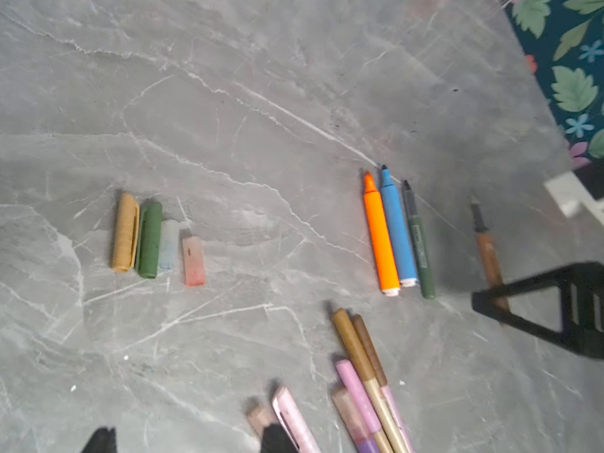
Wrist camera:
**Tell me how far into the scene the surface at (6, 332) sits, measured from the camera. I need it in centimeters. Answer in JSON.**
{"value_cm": 21.6}

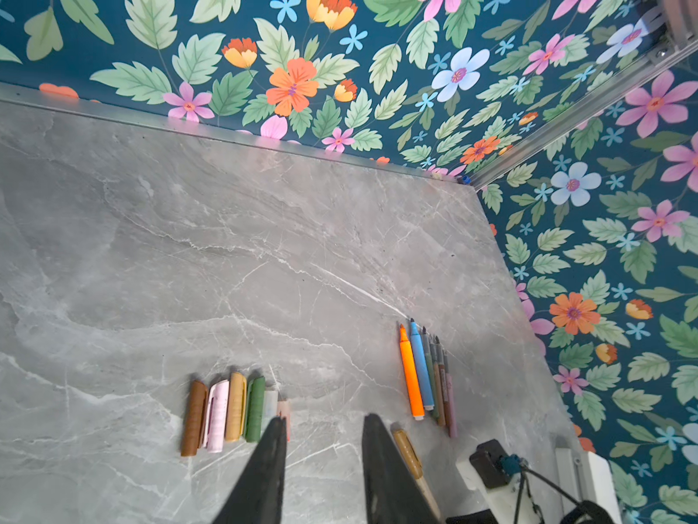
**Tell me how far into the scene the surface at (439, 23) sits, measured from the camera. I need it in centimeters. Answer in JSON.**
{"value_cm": 39.8}

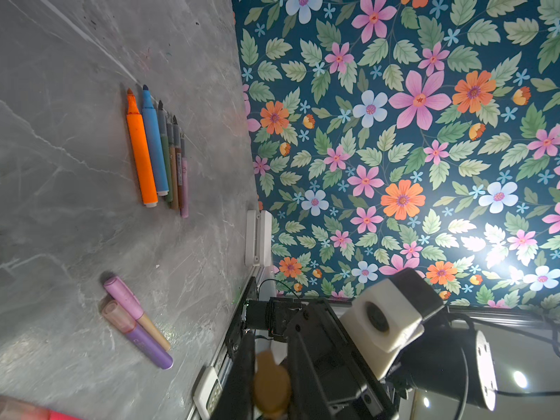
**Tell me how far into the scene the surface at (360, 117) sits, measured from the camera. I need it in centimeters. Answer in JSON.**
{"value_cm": 66.4}

